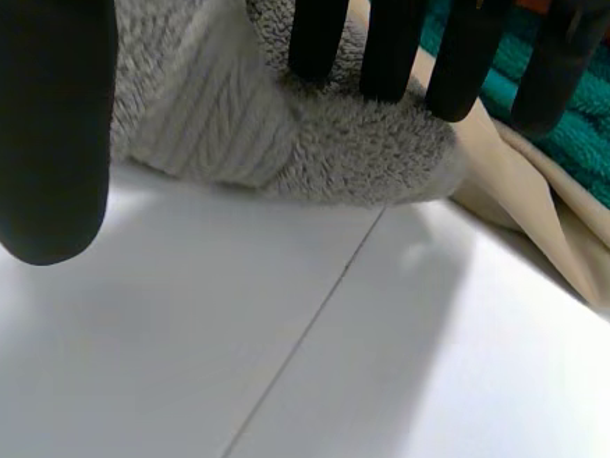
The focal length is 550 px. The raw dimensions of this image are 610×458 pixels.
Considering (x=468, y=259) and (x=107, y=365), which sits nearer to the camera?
(x=107, y=365)

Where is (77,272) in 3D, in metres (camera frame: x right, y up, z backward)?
(-0.051, -0.010, -0.124)

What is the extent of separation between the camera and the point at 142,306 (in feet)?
0.411

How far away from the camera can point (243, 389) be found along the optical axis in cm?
12.2

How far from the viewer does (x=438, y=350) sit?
16.1 centimetres

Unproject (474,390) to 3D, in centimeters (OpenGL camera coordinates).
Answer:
(4.9, -4.6, -15.7)

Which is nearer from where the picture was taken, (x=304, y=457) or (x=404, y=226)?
(x=304, y=457)

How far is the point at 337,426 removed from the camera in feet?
0.416

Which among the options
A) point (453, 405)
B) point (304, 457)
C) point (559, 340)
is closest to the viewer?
point (304, 457)

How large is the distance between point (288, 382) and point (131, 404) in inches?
1.45

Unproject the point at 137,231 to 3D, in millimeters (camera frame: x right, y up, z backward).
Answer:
(-42, -1, -140)

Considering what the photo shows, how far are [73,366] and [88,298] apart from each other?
1.7cm

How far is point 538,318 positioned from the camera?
0.197 metres

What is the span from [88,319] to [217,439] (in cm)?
3.7

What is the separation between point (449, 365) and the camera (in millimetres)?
159

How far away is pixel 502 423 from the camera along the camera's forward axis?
0.152 m

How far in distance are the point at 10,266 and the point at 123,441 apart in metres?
0.045

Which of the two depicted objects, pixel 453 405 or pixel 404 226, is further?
pixel 404 226

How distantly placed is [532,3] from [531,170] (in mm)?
64

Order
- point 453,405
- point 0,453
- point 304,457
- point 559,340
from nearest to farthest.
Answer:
point 0,453
point 304,457
point 453,405
point 559,340

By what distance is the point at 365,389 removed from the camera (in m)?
0.138

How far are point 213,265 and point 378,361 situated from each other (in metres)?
0.051

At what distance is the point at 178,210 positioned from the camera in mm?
152
